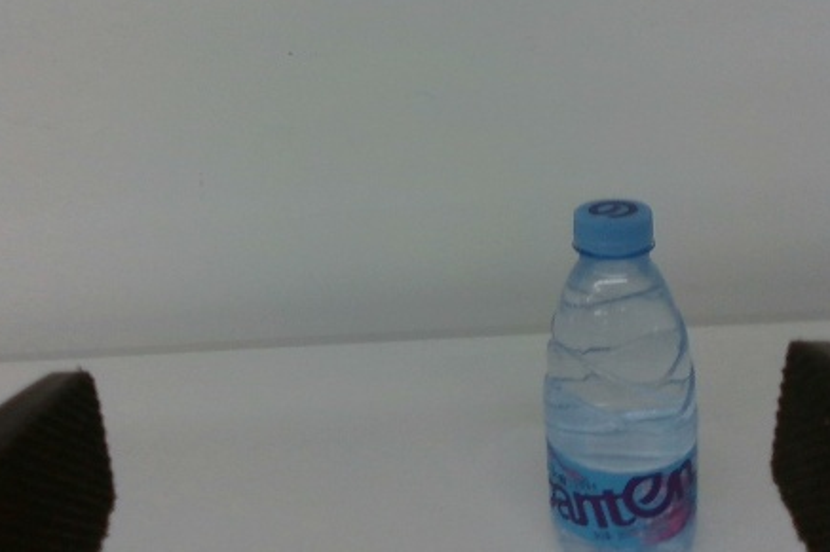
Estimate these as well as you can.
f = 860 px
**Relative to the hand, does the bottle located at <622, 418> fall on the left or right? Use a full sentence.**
Relative to the gripper, the bottle located at <622, 418> is on the right.

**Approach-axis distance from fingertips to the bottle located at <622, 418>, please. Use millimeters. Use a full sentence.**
Measured along the approach axis, the fingertips are short of the bottle located at <622, 418> by 197 mm.

